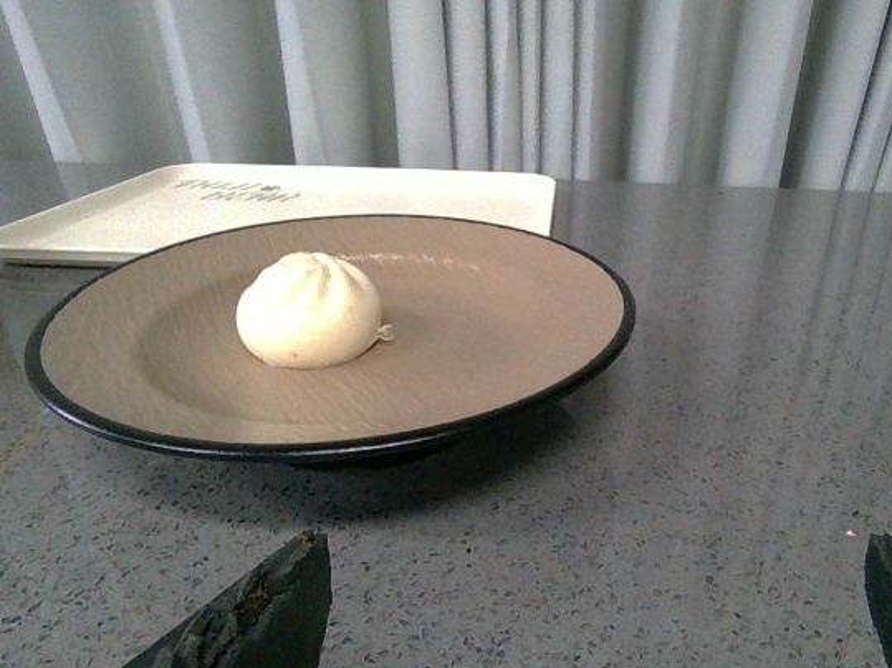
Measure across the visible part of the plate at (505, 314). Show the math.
Physical size ≈ 20.3 cm
Edge pixels: (26, 364), (633, 313)
Size in pixels = √((633 − 26)² + (364 − 313)²) = 609 px
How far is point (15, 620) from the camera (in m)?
0.18
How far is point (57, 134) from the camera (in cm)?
69.6
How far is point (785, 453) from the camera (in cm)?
25.8
